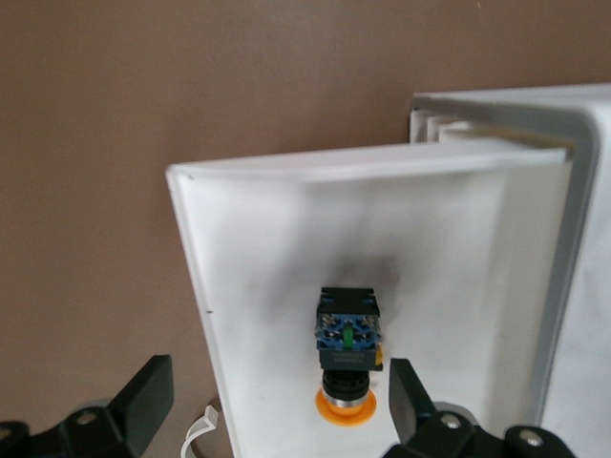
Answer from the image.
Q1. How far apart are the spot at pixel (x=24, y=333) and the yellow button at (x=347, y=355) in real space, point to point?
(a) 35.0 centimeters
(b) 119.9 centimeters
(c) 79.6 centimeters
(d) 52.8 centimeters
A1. d

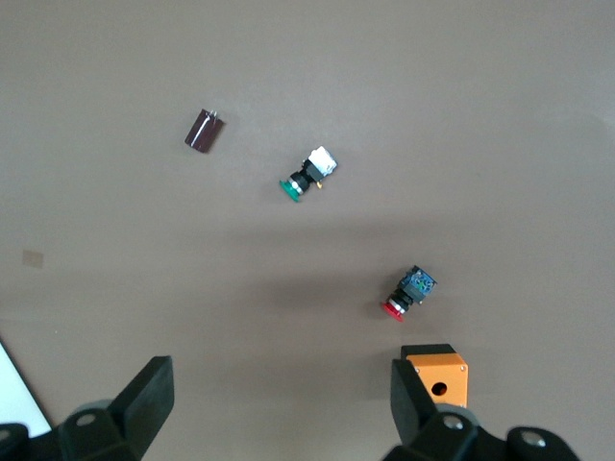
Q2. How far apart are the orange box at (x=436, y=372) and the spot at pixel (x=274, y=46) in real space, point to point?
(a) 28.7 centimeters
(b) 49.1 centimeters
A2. b

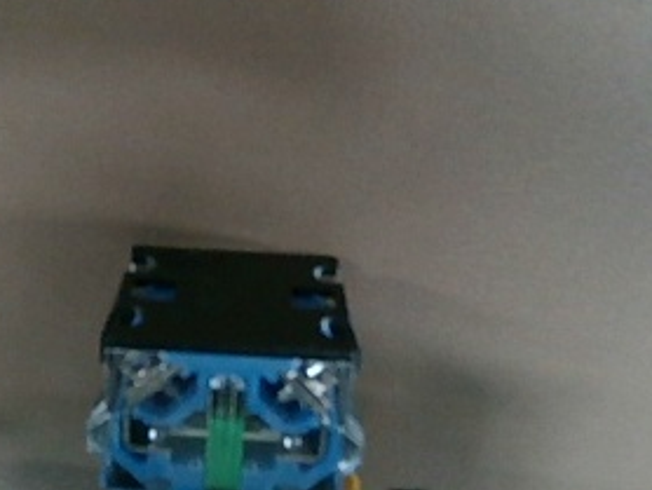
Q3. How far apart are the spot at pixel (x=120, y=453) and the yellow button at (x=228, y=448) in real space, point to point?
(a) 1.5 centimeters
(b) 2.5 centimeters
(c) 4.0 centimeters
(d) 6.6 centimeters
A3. a

